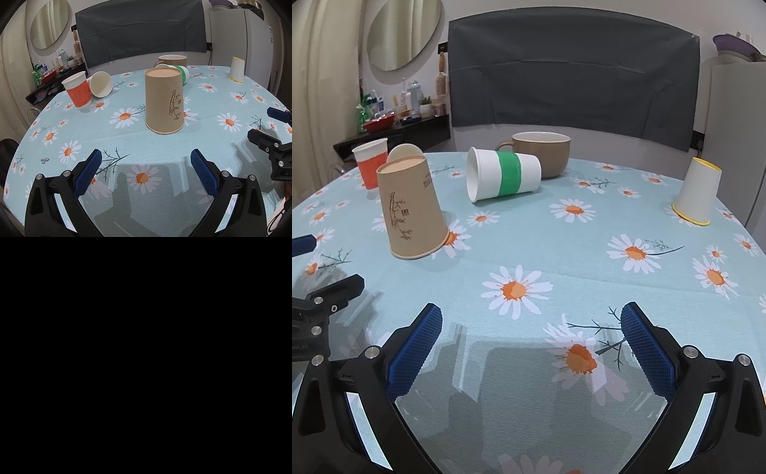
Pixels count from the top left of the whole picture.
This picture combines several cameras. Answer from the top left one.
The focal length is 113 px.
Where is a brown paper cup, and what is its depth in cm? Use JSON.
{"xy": [164, 102], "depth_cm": 14.4}
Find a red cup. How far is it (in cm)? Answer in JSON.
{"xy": [78, 89], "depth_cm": 23.7}
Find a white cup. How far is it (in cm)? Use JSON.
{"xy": [101, 84], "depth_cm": 29.7}
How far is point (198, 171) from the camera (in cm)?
8.9
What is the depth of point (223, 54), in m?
0.716
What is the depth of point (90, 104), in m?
0.288
